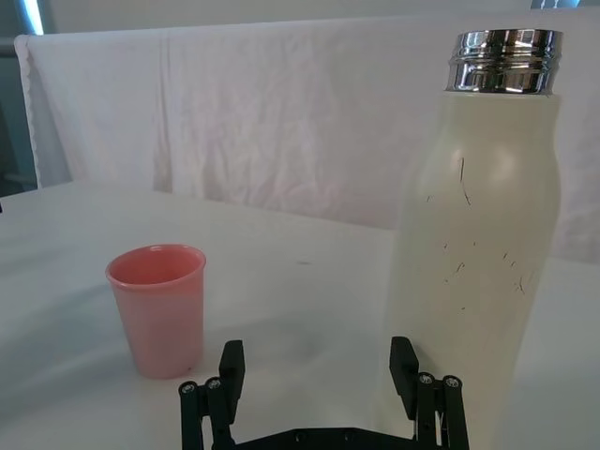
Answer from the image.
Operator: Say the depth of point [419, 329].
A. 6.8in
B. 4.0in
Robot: A. 6.8in
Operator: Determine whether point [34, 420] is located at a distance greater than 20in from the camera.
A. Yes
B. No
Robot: B. No
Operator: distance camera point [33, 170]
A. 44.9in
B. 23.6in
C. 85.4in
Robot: A. 44.9in
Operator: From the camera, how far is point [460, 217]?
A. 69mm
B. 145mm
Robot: B. 145mm
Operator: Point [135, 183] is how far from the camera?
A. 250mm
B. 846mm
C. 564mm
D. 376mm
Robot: B. 846mm
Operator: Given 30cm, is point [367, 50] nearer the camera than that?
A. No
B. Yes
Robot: A. No
